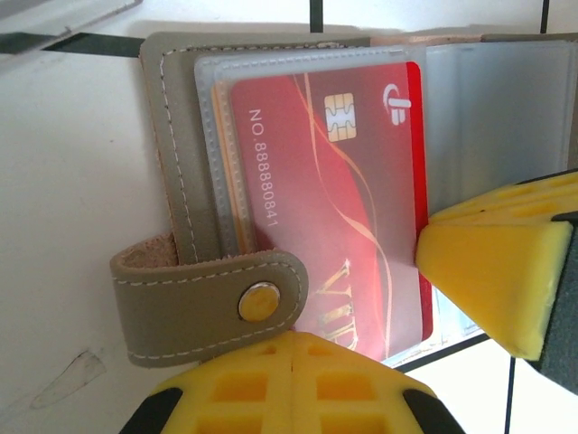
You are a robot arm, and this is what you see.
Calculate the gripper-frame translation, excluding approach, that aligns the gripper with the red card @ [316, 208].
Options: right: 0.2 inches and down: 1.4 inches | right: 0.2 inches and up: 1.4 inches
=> right: 0.2 inches and up: 1.4 inches
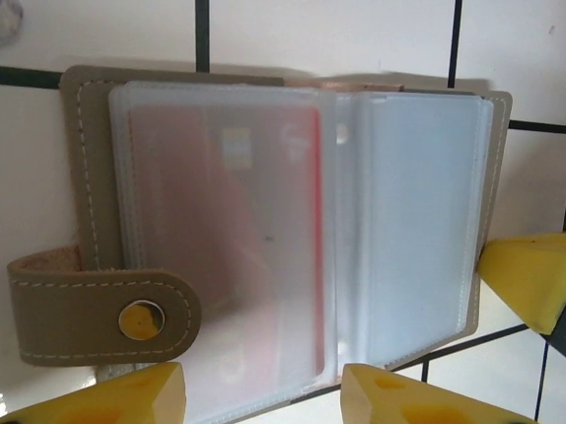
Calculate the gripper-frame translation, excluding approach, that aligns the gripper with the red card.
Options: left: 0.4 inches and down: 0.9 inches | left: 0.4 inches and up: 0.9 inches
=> left: 0.4 inches and up: 0.9 inches
